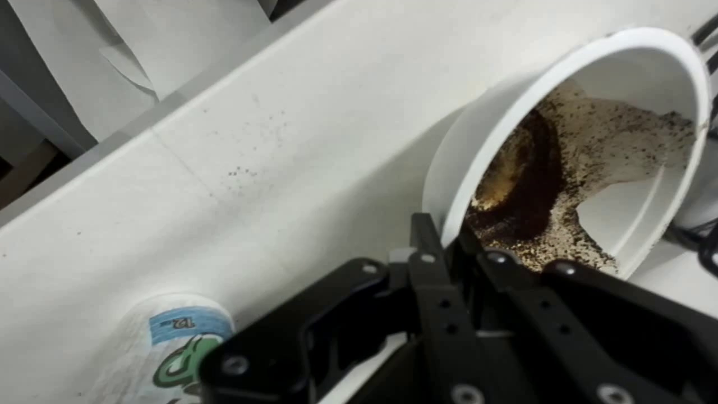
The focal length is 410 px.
From the camera, how far is the glossy dark-brown residue at x=524, y=193? (Unit: millimeters) Answer in JSON. -> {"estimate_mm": 212}
how far away is the smooth white table at x=325, y=146 from the glossy dark-brown residue at x=524, y=193
(Unit: millimeters) Answer in JSON. -> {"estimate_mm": 105}
Quick one: depth of the smooth white table at x=325, y=146? (Unit: millimeters) Answer in JSON. -> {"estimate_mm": 195}
What's the range from the camera to the spot at x=324, y=119? (Unit: millimeters) Answer in JSON. -> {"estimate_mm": 188}
